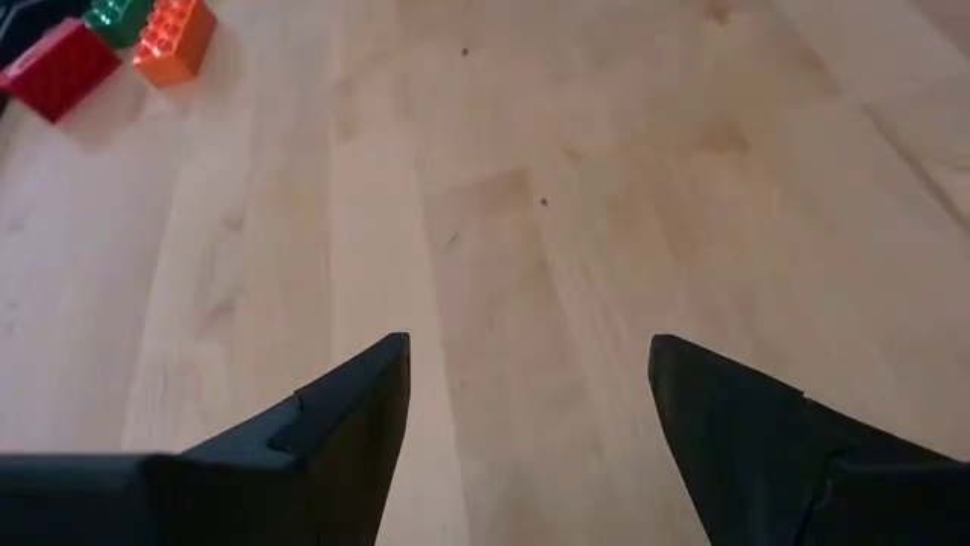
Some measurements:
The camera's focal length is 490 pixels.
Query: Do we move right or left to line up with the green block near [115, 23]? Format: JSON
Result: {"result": "left"}
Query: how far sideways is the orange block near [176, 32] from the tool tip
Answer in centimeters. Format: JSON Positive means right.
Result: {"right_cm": -21.3}
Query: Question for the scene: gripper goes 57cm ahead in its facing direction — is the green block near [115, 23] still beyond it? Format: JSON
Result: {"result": false}
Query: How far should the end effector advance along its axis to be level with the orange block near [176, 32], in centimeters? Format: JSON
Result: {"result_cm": 25.1}
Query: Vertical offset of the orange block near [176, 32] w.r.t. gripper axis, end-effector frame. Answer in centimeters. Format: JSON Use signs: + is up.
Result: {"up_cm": 9.7}
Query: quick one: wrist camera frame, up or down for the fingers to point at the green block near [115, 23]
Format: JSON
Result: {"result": "up"}
